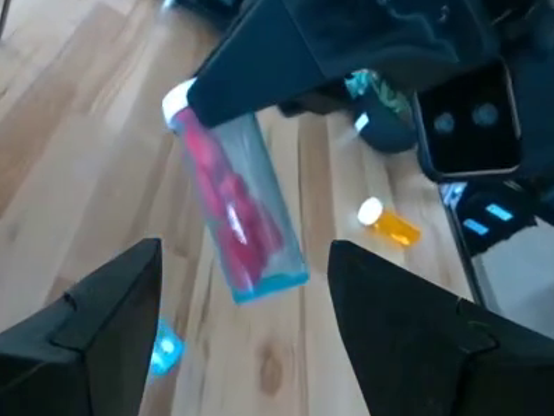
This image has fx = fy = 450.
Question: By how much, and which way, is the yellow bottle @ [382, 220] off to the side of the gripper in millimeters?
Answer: 162 to the right

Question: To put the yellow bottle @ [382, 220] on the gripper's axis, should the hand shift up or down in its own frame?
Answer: down

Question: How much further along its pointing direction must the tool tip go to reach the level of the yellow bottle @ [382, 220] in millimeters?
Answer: 327

